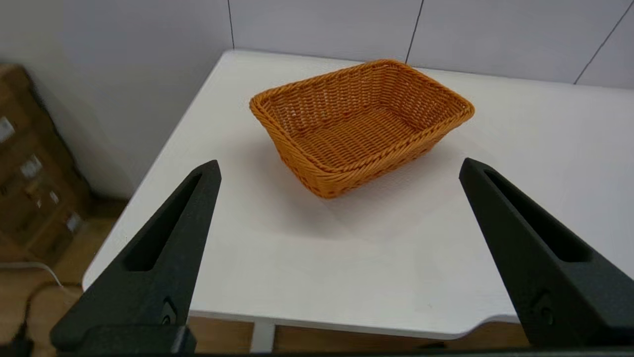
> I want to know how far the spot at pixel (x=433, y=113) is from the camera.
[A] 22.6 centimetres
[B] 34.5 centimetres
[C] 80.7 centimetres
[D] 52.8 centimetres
D
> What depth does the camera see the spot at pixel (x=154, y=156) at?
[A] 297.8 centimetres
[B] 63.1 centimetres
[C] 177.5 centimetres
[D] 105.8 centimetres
D
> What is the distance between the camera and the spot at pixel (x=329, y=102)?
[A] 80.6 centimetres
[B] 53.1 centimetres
B
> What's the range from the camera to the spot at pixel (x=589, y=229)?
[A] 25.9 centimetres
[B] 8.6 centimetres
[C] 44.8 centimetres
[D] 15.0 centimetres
C
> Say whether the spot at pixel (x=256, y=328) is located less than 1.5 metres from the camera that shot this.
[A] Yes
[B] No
A
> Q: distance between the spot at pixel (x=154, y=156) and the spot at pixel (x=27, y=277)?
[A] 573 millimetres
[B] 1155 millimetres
A
